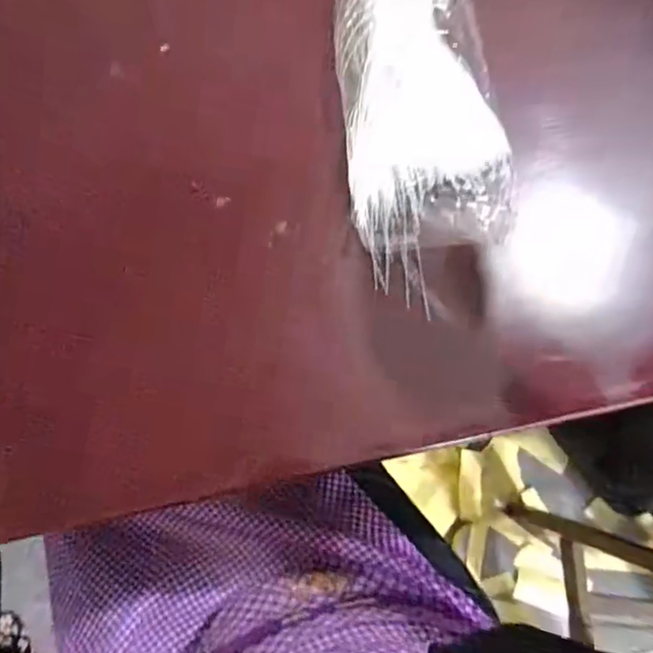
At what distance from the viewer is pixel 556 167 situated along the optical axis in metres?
0.696

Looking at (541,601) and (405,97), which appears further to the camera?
(541,601)

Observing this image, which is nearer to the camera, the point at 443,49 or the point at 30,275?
the point at 443,49

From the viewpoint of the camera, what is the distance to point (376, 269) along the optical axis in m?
0.452

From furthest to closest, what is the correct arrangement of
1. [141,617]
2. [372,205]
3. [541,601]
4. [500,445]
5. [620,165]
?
[500,445], [541,601], [620,165], [141,617], [372,205]

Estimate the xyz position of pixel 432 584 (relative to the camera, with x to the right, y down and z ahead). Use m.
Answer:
(0.087, 0.227, 0.513)

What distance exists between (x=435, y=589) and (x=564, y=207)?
459mm

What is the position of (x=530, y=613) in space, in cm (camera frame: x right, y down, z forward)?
(36.5, 53.1, 111.1)

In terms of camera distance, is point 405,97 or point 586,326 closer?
point 405,97

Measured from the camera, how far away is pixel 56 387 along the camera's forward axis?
68.8 centimetres

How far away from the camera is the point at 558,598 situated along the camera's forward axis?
109.0 centimetres

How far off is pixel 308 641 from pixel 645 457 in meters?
0.928

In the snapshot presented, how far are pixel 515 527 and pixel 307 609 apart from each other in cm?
81.9

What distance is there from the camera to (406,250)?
458mm

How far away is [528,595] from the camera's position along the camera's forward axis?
1.124m

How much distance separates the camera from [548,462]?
1.212m

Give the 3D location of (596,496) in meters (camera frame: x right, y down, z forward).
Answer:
(0.523, 0.338, 1.207)

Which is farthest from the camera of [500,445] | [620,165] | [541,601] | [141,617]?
[500,445]

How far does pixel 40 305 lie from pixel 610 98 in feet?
2.320

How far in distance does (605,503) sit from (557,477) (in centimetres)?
9.1

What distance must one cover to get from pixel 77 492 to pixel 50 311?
242 mm

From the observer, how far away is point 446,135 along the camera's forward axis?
477mm

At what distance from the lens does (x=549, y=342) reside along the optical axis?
742mm
